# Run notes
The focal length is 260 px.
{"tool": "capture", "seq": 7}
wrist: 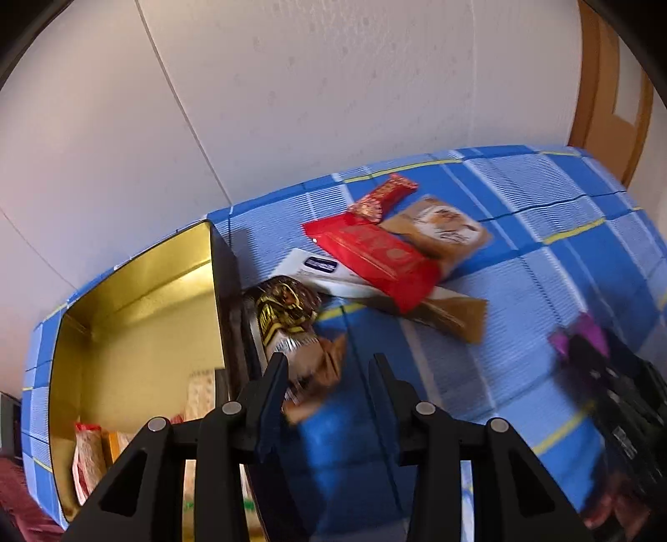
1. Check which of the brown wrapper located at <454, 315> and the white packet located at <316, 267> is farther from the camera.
the white packet
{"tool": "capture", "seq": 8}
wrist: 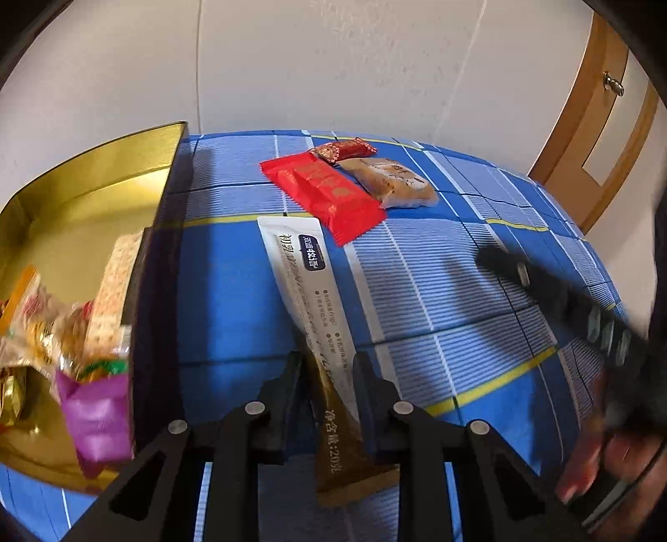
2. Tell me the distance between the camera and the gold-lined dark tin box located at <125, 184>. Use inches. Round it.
~7 in
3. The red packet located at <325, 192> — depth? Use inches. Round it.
~7 in
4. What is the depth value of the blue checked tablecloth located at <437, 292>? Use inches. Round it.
~7 in
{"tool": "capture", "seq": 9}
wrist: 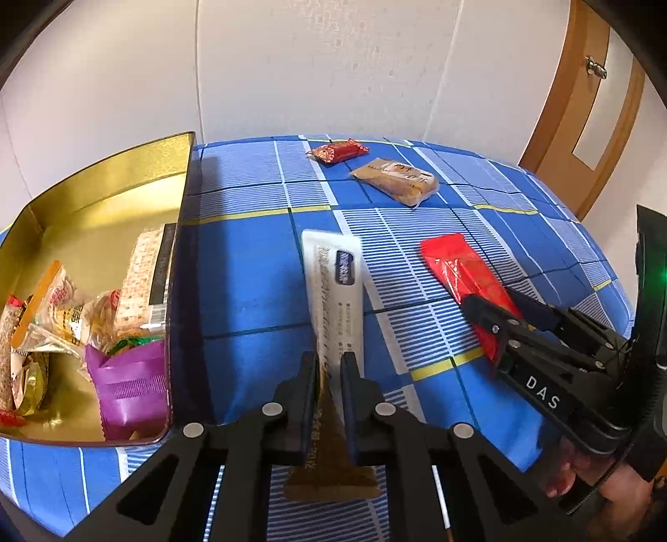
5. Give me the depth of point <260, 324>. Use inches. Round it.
~6 in
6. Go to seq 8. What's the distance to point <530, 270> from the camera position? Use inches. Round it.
~4 in
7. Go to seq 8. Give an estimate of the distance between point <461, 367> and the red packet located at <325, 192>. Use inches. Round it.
~6 in
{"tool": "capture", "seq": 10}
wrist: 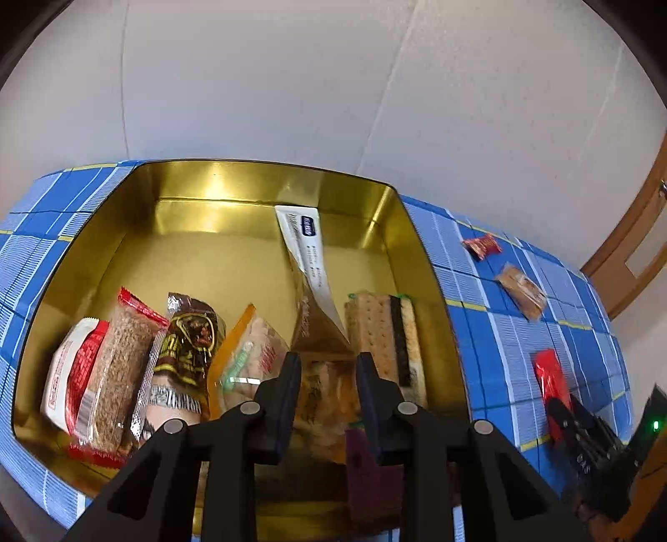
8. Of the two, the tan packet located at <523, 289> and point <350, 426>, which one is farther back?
the tan packet located at <523, 289>
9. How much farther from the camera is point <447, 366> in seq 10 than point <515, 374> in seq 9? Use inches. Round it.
2 in
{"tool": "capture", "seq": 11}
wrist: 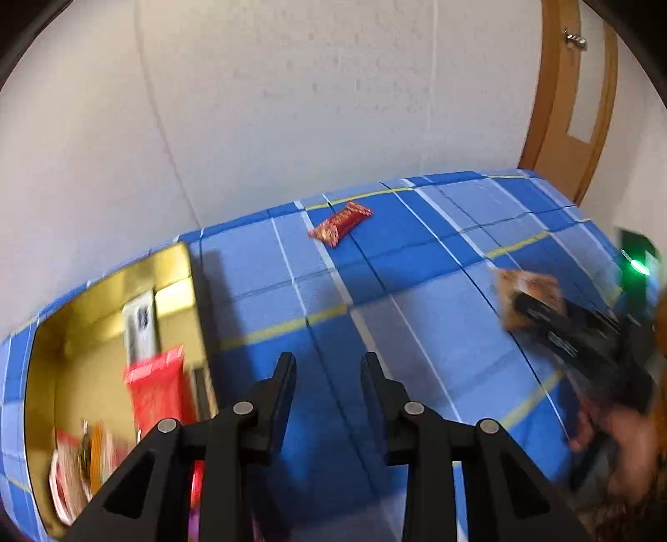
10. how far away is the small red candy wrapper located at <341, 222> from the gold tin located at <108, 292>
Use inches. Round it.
~11 in
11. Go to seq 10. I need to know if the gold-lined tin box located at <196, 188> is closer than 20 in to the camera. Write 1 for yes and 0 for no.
1
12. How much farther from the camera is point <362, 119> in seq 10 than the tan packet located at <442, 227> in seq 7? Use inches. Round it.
4 in
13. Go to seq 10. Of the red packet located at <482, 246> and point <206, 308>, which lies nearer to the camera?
point <206, 308>
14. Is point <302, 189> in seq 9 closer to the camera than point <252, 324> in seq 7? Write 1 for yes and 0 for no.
0
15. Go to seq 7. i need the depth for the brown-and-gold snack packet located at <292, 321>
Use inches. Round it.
~6 in
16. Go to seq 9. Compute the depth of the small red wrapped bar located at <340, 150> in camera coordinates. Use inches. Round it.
~10 in
